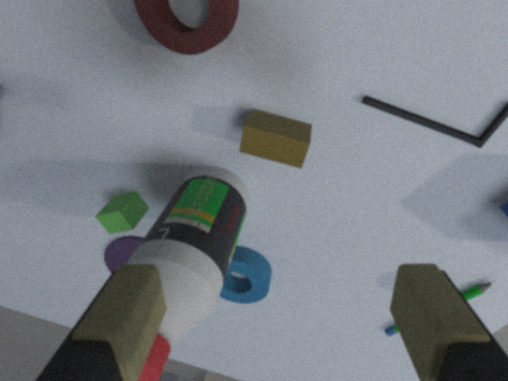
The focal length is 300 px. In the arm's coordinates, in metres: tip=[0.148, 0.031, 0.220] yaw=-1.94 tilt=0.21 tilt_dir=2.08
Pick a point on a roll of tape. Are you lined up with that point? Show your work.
Roll of tape: pixel (157, 0)
Going straight down, the gripper lands at: (304, 109)
Offset right in the image ≈ -0.086 m
Offset up in the image ≈ 0.067 m
Image right, in the arm's axes = (cos(yaw), sin(yaw)) = (cos(-1.94), sin(-1.94)) = (-0.361, -0.933)
Image up, in the arm's axes = (-sin(yaw), cos(yaw)) = (0.933, -0.361)
Move = offset right × image right + offset up × image up = -0.086 × (-0.361, -0.933) + 0.067 × (0.933, -0.361) = (0.094, 0.056) m
Goal = tip + move = (0.148, 0.031) + (0.094, 0.056) = (0.242, 0.087) m
Length of the move = √(0.094² + 0.056²) = 0.109 m
Lined up (within 0.02 m)? 0.109 ≥ 0.02, so no
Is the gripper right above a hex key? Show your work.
Hex key: pixel (443, 127)
Going straight down, the gripper lands at: (304, 109)
Offset right in the image ≈ 0.090 m
Offset up in the image ≈ -0.006 m
Image right, in the arm's axes = (cos(yaw), sin(yaw)) = (cos(-1.94), sin(-1.94)) = (-0.361, -0.933)
Image up, in the arm's axes = (-sin(yaw), cos(yaw)) = (0.933, -0.361)
Move = offset right × image right + offset up × image up = 0.090 × (-0.361, -0.933) + (-0.006) × (0.933, -0.361) = (-0.038, -0.082) m
Goal = tip + move = (0.148, 0.031) + (-0.038, -0.082) = (0.110, -0.051) m
Length of the move = √((-0.038)² + (-0.082)²) = 0.090 m
Lined up (within 0.02 m)? 0.090 ≥ 0.02, so no
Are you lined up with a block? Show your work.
Block: pixel (275, 137)
Going straight down, the gripper lands at: (304, 109)
Offset right in the image ≈ -0.016 m
Offset up in the image ≈ -0.008 m
Image right, in the arm's axes = (cos(yaw), sin(yaw)) = (cos(-1.94), sin(-1.94)) = (-0.361, -0.933)
Image up, in the arm's axes = (-sin(yaw), cos(yaw)) = (0.933, -0.361)
Move = offset right × image right + offset up × image up = -0.016 × (-0.361, -0.933) + (-0.008) × (0.933, -0.361) = (-0.002, 0.018) m
Goal = tip + move = (0.148, 0.031) + (-0.002, 0.018) = (0.146, 0.049) m
Length of the move = √((-0.002)² + 0.018²) = 0.018 m
Lined up (within 0.02 m)? 0.018 < 0.02, so yes
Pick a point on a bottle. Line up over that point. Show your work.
Bottle: pixel (192, 253)
Going straight down, the gripper lands at: (304, 109)
Offset right in the image ≈ -0.057 m
Offset up in the image ≈ -0.057 m
Image right, in the arm's axes = (cos(yaw), sin(yaw)) = (cos(-1.94), sin(-1.94)) = (-0.361, -0.933)
Image up, in the arm's axes = (-sin(yaw), cos(yaw)) = (0.933, -0.361)
Move = offset right × image right + offset up × image up = -0.057 × (-0.361, -0.933) + (-0.057) × (0.933, -0.361) = (-0.033, 0.074) m
Goal = tip + move = (0.148, 0.031) + (-0.033, 0.074) = (0.115, 0.105) m
Length of the move = √((-0.033)² + 0.074²) = 0.081 m
Lined up before the move (within 0.02 m)? 0.081 ≥ 0.02, so no
